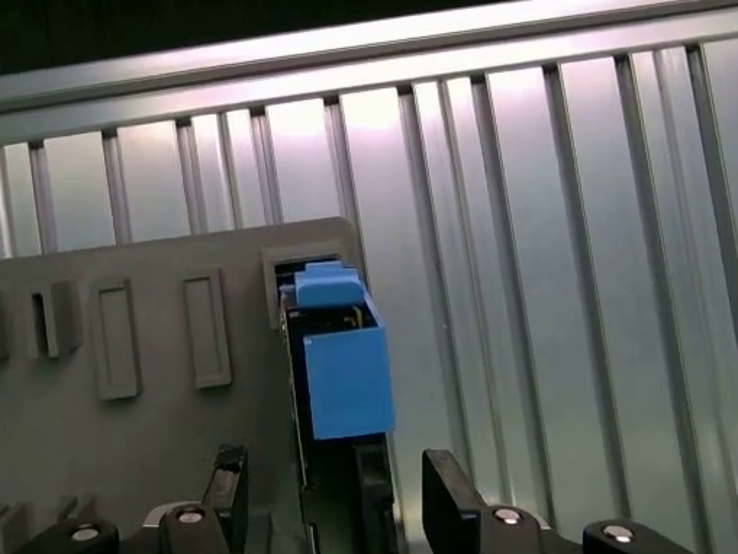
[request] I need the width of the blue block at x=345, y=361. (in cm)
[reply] 2.0
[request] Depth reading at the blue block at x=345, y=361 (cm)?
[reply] 14.3
